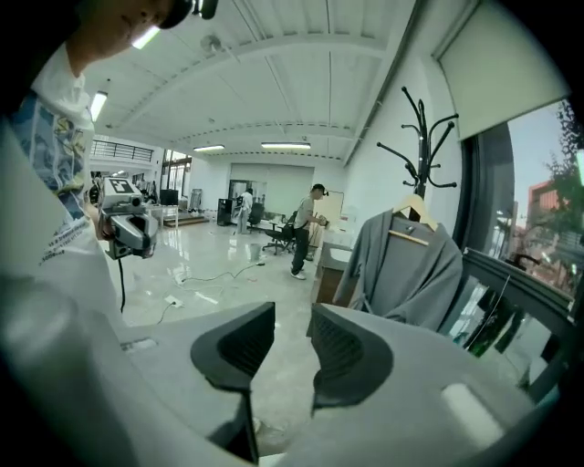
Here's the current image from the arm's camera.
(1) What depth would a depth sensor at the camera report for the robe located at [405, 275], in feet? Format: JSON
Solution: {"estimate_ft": 1.2}
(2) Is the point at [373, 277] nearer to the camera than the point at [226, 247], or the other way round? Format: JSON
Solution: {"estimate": "point at [373, 277]"}
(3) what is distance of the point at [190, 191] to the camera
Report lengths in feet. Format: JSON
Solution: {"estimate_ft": 15.9}
